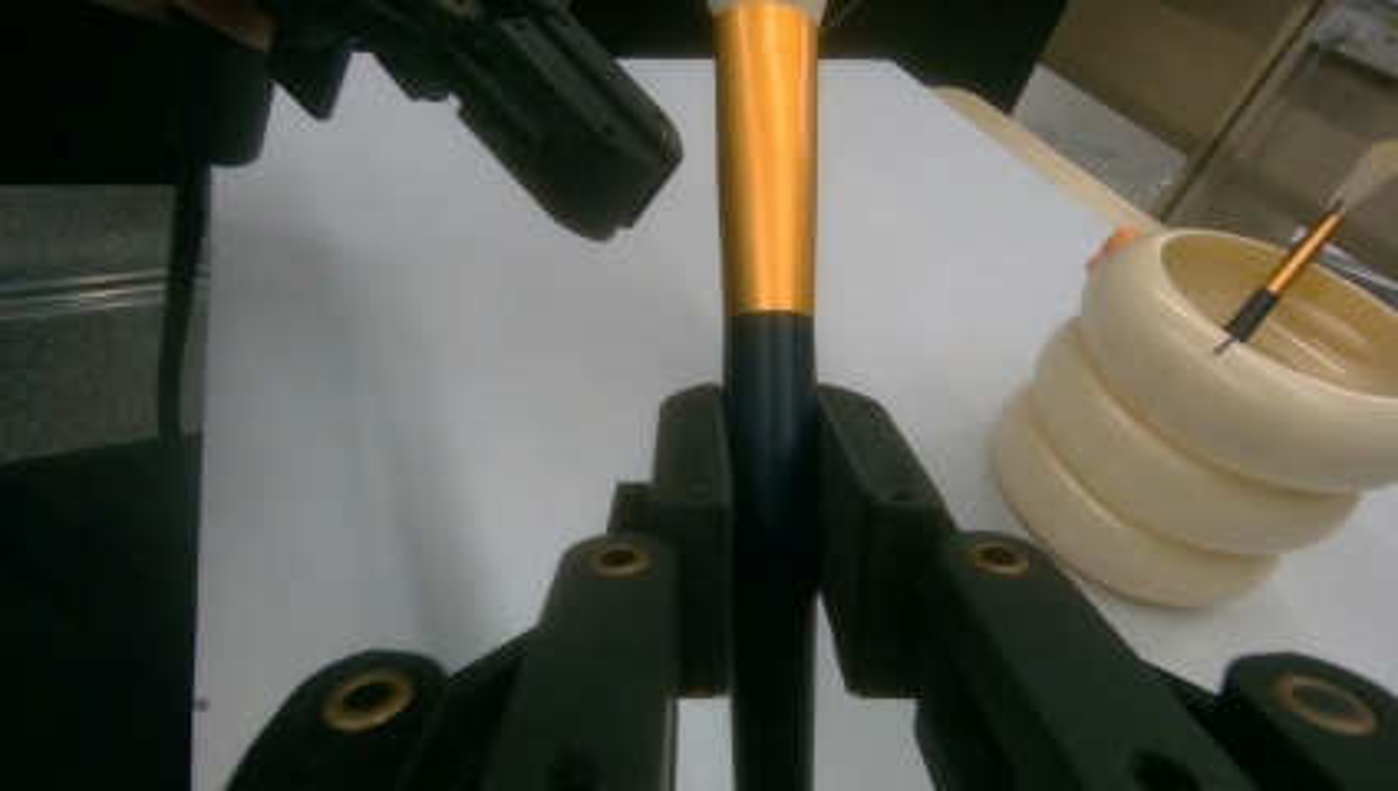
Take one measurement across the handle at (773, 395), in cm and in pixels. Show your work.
True size ≈ 1.1 cm
Edge pixels: (723, 395), (816, 395)
Apparent size = 816 - 723 = 93 px
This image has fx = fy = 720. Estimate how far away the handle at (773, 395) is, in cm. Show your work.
Distance from the camera = focal length * true size / apparent size = 720 * 1.1 / 93 = 8.5 cm
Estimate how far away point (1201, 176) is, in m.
1.508
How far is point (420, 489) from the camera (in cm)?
23.3
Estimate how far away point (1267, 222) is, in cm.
150.6
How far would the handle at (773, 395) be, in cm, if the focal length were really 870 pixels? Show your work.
Distance from the camera = focal length * true size / apparent size = 870 * 1.1 / 93 = 10.3 cm
